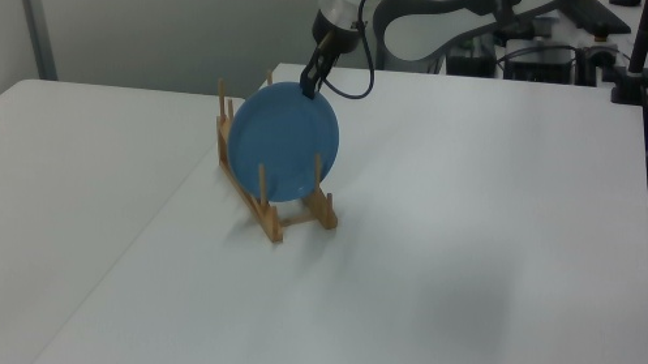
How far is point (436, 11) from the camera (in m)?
0.954
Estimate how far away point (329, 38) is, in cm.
114.8
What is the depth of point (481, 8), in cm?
93.4
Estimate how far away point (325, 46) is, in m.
1.162
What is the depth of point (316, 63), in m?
1.187
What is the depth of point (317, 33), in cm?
115.9
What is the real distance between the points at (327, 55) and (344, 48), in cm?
2.8
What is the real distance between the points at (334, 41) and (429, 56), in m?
0.188
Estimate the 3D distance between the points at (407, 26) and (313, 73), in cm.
23.4
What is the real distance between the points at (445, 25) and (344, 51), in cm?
22.7
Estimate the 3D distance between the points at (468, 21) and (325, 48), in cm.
26.2
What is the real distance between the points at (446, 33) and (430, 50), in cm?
3.0
